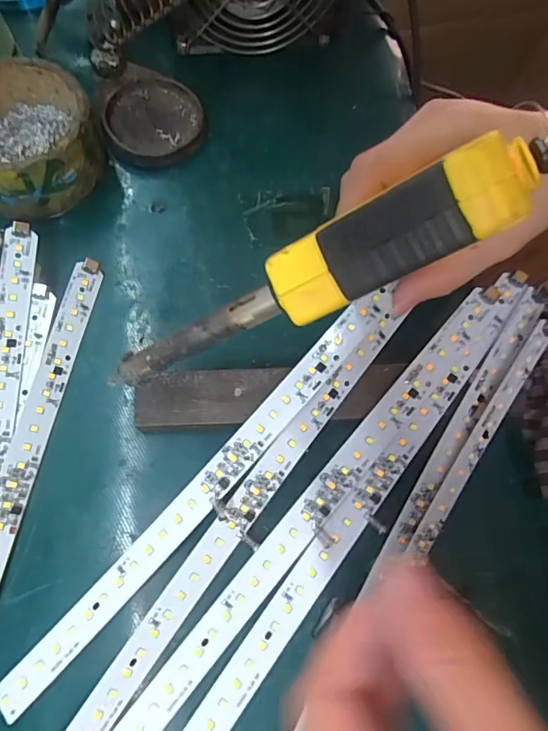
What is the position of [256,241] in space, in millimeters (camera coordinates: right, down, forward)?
(-12, -81, 294)

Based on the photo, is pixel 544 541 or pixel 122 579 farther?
pixel 544 541

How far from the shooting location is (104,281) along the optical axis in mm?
278

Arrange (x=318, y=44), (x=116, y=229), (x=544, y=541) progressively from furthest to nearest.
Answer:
(x=318, y=44), (x=116, y=229), (x=544, y=541)

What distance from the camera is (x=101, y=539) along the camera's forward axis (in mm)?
230

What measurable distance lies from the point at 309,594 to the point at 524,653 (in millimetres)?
106

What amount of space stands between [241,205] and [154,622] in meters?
0.24

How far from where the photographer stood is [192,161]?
11.82 inches

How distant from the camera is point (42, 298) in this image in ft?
0.84

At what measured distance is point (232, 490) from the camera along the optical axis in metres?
0.23

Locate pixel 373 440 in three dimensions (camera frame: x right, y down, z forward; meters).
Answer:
(0.051, 0.038, 0.240)

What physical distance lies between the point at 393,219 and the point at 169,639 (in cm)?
20.8

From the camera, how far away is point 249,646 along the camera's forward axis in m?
0.22

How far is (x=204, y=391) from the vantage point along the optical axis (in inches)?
9.68

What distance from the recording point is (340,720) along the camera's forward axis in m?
0.12

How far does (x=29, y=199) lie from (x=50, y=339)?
0.294 ft

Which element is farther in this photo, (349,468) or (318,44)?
(318,44)

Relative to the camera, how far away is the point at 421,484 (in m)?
0.24

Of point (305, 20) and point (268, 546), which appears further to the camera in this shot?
point (305, 20)

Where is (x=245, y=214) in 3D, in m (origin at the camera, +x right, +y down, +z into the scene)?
(-0.019, -0.100, 0.299)

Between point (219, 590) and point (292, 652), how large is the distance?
1.76 inches

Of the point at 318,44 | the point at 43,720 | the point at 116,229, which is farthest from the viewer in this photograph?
the point at 318,44

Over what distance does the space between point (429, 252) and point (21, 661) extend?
252mm
